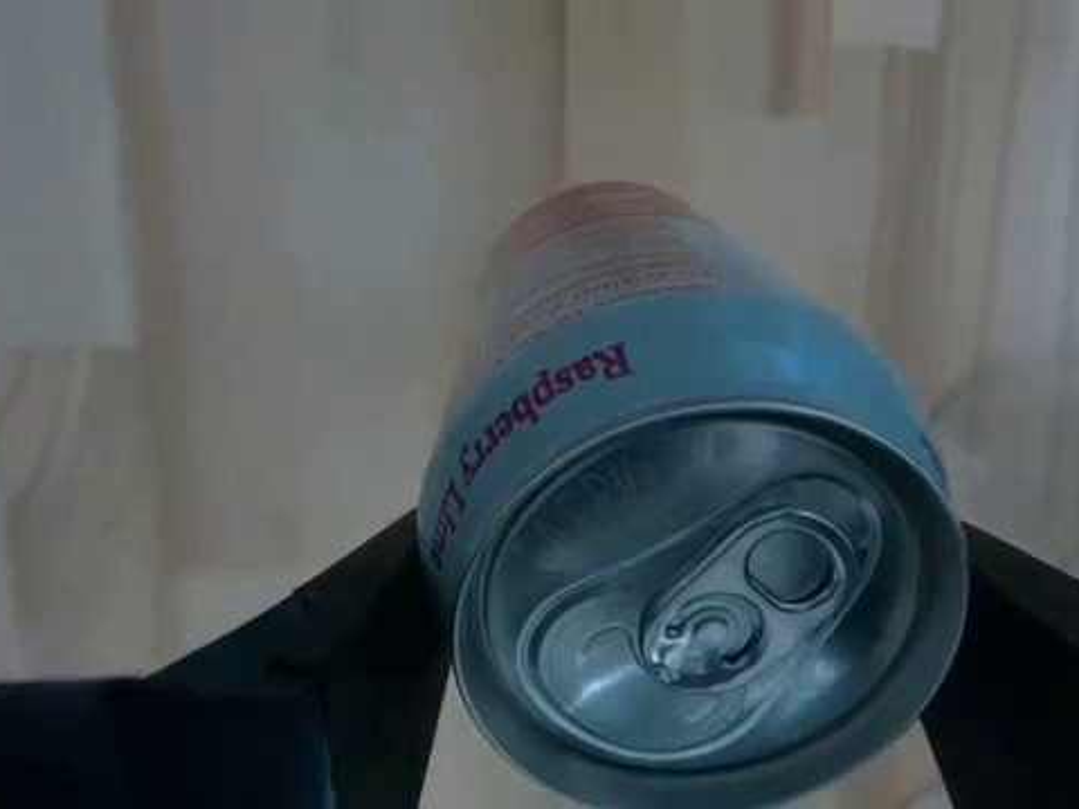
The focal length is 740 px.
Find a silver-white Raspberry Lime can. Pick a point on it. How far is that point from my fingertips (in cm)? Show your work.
Where the fingertips would meet: at (661, 534), depth ≈ 10.9 cm
Silver-white Raspberry Lime can: at (684, 540), depth ≈ 7.8 cm
Ahead = object depth - fingertip depth = 7.8 - 10.9 = -3.1 cm
Right of the fingertips ≈ 0.0 cm
Down from the fingertips ≈ -0.5 cm
Distance = sqrt(ahead^2 + right^2 + down^2) = sqrt((-3.1)^2 + 0.0^2 + (-0.5)^2) = 3.1 cm
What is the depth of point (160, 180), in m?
0.230
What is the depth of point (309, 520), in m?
0.255
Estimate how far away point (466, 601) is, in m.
0.077
